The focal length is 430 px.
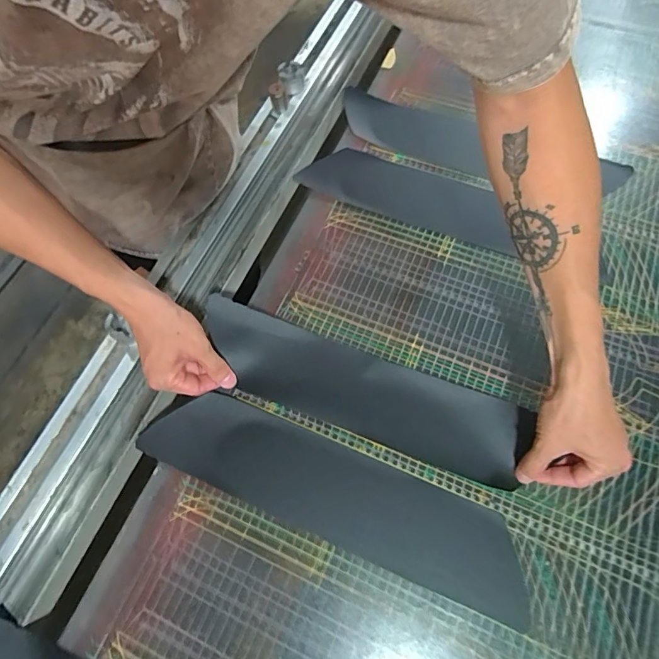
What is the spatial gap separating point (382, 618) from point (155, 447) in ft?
0.953

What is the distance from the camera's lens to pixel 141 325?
43.1 centimetres

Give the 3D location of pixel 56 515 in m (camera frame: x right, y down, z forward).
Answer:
(-0.284, 0.193, 0.447)

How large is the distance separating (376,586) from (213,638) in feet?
0.530

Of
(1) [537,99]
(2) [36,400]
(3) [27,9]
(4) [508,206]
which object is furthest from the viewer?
(2) [36,400]

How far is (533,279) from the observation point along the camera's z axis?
38.0 centimetres

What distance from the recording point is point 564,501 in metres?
0.437

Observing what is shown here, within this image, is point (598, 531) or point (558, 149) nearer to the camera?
point (558, 149)

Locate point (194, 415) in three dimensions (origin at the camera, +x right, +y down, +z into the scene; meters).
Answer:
(-0.149, 0.095, 0.477)

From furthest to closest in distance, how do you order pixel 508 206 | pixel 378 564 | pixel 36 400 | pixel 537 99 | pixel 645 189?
pixel 36 400
pixel 645 189
pixel 378 564
pixel 508 206
pixel 537 99

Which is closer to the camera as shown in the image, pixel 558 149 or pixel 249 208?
pixel 558 149

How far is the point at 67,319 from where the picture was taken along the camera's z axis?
4.613ft

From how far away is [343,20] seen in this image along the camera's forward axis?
0.718m

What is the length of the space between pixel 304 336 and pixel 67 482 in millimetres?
296

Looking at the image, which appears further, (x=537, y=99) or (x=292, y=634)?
(x=292, y=634)

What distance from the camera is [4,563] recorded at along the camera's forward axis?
1.354 feet

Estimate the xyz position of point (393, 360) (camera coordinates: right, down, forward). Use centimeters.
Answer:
(7.5, 3.6, 50.7)

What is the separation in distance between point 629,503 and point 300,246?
1.532 ft

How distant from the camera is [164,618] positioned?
0.417 m

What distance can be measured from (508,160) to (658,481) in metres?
0.359

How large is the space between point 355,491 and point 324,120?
1.790ft

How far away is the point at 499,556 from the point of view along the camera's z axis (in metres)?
0.421

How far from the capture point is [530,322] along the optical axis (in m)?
0.516
